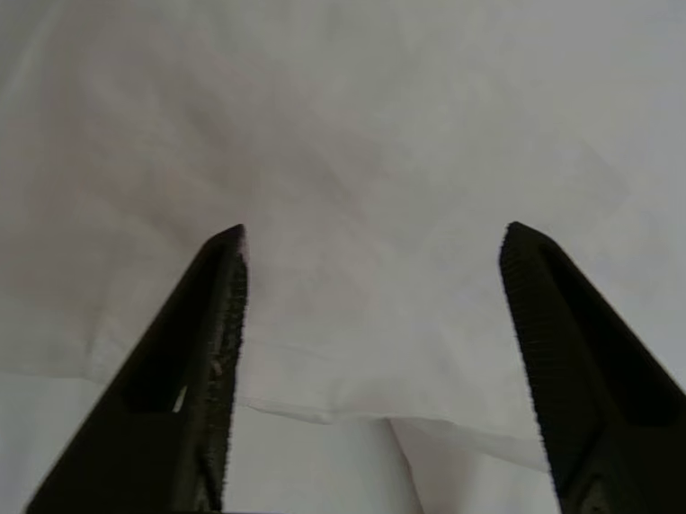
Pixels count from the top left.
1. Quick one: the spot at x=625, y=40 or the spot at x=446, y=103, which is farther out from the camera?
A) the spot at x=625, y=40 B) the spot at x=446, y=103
A
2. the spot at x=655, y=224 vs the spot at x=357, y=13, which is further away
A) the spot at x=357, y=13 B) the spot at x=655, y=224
B
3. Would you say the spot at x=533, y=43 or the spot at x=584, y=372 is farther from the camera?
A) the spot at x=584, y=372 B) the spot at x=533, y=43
B
